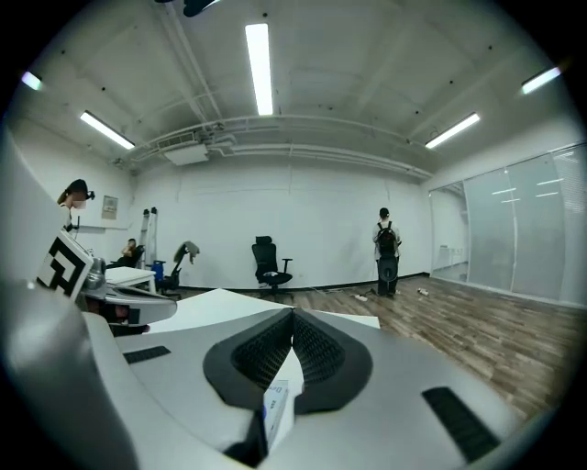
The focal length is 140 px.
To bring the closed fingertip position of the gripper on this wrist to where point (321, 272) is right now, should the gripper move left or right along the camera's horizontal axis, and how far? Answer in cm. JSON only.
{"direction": "right", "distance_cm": 57.7}

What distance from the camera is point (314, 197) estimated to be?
9.110 feet

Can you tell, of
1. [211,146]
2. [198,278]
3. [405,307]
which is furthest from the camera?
[198,278]

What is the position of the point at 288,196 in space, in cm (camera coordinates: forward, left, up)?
(272.5, 11.1, 86.2)

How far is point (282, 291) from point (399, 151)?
447.5cm

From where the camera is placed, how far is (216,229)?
8.453 ft

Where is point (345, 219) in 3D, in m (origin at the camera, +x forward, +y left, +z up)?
(2.835, -1.098, 0.420)

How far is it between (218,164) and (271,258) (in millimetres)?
2343

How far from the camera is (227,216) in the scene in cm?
260.2

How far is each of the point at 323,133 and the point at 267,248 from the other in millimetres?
2749

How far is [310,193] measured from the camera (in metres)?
2.77

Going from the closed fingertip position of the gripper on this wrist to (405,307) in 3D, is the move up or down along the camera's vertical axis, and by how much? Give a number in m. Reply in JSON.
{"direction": "down", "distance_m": 0.996}

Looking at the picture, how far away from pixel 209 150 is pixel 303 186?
2036 millimetres

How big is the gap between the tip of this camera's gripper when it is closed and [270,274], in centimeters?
240.2

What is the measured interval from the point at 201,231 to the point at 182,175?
1477mm

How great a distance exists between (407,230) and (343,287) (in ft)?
7.41

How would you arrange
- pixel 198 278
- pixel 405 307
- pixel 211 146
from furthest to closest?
pixel 198 278, pixel 211 146, pixel 405 307

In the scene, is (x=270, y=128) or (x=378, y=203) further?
(x=378, y=203)

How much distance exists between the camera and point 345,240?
283.3cm

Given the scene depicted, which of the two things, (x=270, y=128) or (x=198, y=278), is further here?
(x=198, y=278)

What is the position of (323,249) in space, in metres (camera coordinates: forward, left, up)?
(2.790, -0.602, -0.200)

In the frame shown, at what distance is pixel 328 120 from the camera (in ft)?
7.08

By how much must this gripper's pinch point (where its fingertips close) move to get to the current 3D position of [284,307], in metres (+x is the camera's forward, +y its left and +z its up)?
(0.518, 0.037, -0.271)

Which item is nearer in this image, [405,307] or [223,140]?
[405,307]

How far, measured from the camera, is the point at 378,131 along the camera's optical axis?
7.614ft

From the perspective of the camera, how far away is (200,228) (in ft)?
8.34

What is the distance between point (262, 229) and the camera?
8.761 feet
